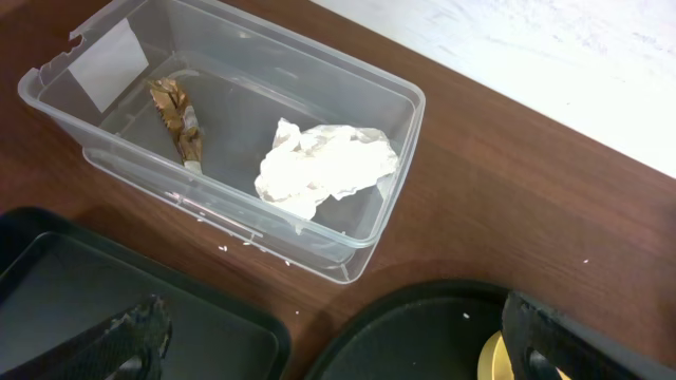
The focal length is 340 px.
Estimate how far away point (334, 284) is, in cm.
35.1
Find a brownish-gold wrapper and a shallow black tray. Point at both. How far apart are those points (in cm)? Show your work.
Brownish-gold wrapper: at (172, 105), depth ~ 38.6 cm
Shallow black tray: at (74, 278), depth ~ 30.9 cm
Gap across the image ~ 18.4 cm
Depth gap = 38.6 - 30.9 = 7.7 cm
Distance = sqrt(gap across the image**2 + depth gap**2) = sqrt(18.4**2 + 7.7**2) = 19.9 cm
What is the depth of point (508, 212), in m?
0.430
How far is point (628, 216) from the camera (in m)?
0.461
